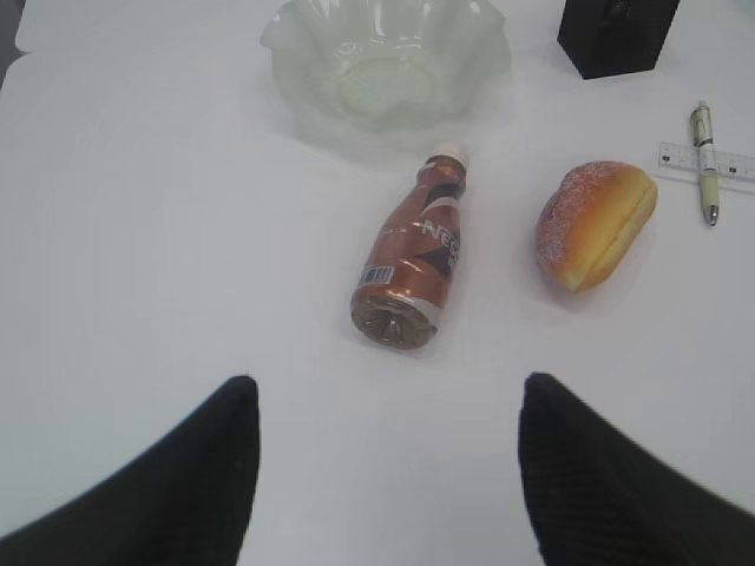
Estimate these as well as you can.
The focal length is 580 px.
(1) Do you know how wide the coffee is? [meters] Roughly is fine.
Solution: 0.05 meters
